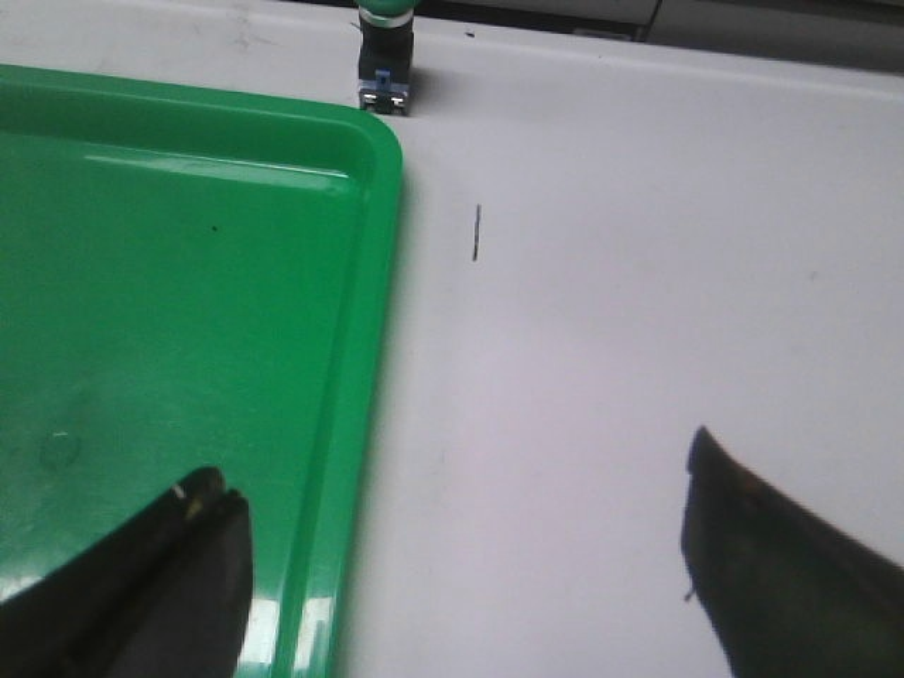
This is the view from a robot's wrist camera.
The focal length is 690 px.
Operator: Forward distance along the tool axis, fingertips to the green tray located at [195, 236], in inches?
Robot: about 10.0 inches
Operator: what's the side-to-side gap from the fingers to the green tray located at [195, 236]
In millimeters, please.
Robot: 135 millimeters to the left
